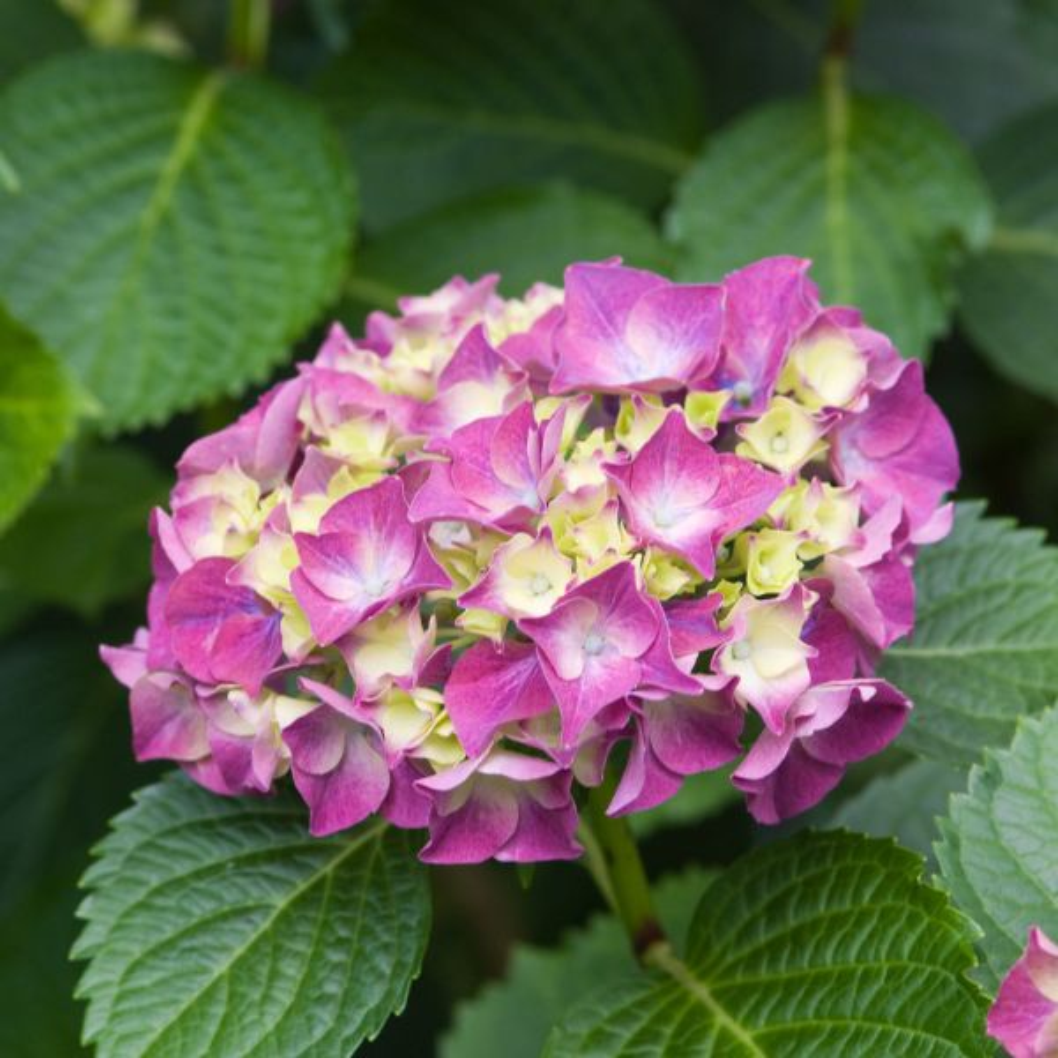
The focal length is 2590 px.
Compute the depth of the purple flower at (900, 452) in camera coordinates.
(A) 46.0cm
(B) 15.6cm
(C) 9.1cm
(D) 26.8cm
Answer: (A) 46.0cm
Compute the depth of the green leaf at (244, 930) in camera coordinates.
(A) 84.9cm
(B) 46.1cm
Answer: (B) 46.1cm
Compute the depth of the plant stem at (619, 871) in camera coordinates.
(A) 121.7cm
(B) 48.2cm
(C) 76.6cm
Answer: (B) 48.2cm
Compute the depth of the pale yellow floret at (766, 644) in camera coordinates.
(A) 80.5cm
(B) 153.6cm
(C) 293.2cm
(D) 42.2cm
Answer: (D) 42.2cm
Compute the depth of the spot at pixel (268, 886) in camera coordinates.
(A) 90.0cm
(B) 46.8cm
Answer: (B) 46.8cm
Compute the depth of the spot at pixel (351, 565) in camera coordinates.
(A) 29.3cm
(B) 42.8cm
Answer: (B) 42.8cm
